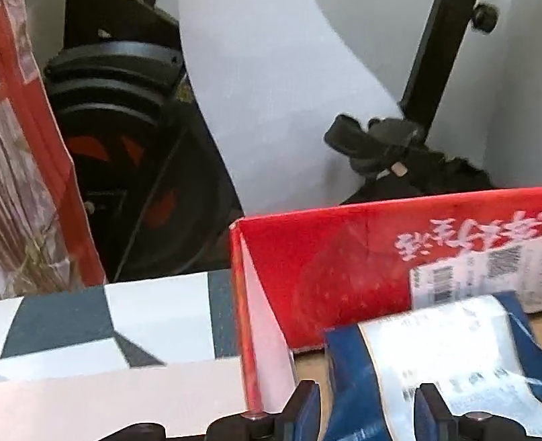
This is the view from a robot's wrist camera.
Range to the spot at [484, 284]?
(a) 0.311 m (b) 0.206 m (c) 0.469 m

a

Between the spot at [383, 126] and the spot at [275, 228], which is nearer the lens?
(a) the spot at [275, 228] (b) the spot at [383, 126]

a

Say which is more distant from the camera: the spot at [105, 374] or the spot at [516, 185].
(a) the spot at [516, 185] (b) the spot at [105, 374]

a

How far is the spot at [276, 236] from where the picture was taken?
(a) 0.533 m (b) 0.273 m

b

So how far away from us is the spot at [375, 255] in this picture?
(a) 0.288 m (b) 2.437 m (c) 0.587 m (d) 1.196 m

a

